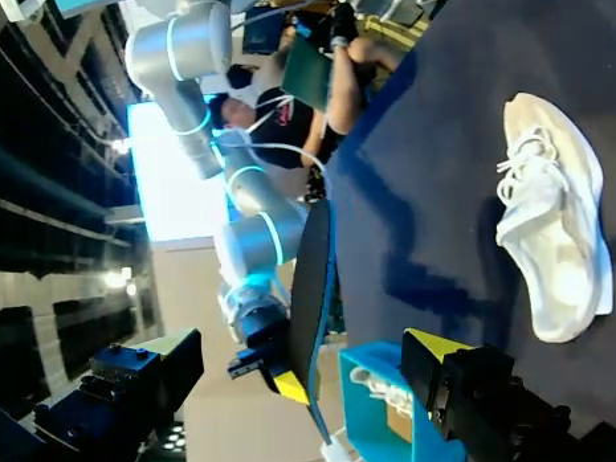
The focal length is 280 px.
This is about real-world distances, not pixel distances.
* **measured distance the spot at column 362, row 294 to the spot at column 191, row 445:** 2.31 m.
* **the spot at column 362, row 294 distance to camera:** 0.87 m.
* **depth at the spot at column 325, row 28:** 1.93 m.
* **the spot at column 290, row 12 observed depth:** 1.98 m.
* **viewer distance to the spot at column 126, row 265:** 5.55 m.
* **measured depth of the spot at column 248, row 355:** 0.31 m.
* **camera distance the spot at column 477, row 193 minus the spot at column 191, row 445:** -1.41 m.
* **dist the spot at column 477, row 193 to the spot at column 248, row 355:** 0.42 m.
